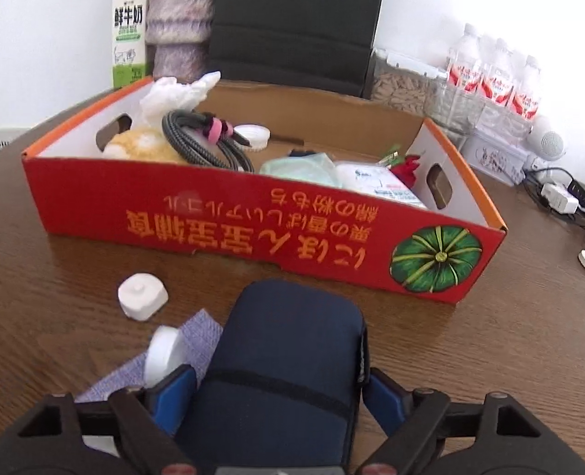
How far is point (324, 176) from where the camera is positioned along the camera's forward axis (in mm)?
209

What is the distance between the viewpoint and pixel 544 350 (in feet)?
0.669

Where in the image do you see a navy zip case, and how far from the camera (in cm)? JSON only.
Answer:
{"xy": [287, 360], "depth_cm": 12.3}

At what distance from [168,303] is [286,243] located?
7.9 centimetres

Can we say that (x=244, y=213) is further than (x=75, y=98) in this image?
No

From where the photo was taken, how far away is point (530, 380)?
18.0 cm

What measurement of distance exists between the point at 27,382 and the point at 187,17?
0.558 metres

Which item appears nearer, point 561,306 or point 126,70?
point 561,306

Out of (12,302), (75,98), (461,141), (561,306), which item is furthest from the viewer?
(75,98)

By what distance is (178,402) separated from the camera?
0.334 feet

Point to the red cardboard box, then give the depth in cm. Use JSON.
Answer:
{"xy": [261, 237], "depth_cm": 20.4}

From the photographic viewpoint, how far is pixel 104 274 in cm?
19.9

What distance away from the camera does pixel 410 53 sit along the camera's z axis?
51.9 centimetres

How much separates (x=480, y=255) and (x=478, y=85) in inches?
17.46

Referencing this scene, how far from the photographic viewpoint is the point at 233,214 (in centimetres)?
19.4

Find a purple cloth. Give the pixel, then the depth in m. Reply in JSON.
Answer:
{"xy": [201, 340], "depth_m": 0.168}

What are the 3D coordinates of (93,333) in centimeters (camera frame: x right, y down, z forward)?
(-11.3, 5.1, 16.4)

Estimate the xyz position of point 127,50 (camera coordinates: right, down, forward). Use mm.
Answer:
(-306, -375, 528)

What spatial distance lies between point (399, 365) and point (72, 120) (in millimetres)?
303

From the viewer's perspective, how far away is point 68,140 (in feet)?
0.729
